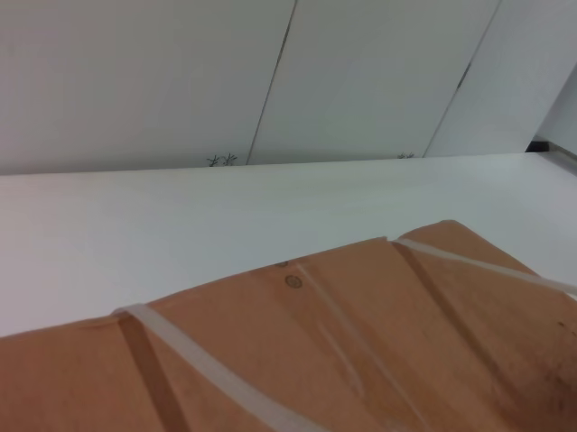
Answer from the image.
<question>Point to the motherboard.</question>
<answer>The camera can't see the motherboard from here.</answer>
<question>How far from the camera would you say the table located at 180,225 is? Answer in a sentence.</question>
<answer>Measured from the camera, the table located at 180,225 is 24 in away.</answer>
